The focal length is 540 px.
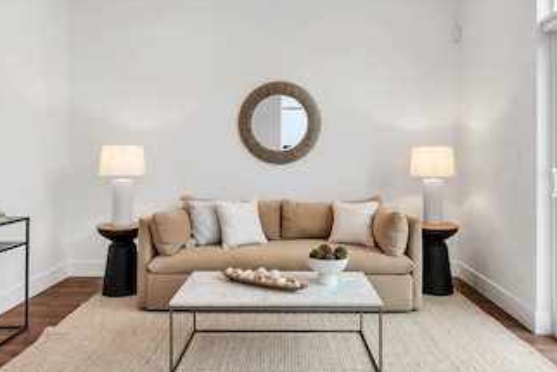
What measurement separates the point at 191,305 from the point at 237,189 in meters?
2.34

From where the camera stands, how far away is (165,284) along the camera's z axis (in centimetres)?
414

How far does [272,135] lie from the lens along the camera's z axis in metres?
5.16

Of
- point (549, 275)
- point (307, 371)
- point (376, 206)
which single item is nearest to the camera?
point (307, 371)

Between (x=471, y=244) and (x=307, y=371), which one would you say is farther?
(x=471, y=244)

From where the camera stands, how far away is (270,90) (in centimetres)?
512

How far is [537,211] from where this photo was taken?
12.0 feet

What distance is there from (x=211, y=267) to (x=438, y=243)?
1914 mm

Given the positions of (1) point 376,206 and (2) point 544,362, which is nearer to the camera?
(2) point 544,362

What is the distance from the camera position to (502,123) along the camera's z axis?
13.8 ft

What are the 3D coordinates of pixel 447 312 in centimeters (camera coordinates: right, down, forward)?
(128, 94, 417)

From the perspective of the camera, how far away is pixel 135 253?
15.3 feet

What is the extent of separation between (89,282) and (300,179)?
2174 millimetres

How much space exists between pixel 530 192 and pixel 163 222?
2.68m

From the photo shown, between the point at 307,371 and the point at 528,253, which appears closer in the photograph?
the point at 307,371

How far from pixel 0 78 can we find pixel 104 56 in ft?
4.25

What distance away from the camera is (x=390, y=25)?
511 centimetres

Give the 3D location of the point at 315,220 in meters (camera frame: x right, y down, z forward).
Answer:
(0.33, 0.29, 4.79)

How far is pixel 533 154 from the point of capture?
3.68 metres

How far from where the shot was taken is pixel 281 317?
13.1ft

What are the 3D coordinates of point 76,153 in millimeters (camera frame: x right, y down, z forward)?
(-1945, -329, 5199)

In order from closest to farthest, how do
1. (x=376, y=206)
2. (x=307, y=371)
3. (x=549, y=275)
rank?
(x=307, y=371), (x=549, y=275), (x=376, y=206)

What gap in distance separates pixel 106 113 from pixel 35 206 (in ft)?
3.70
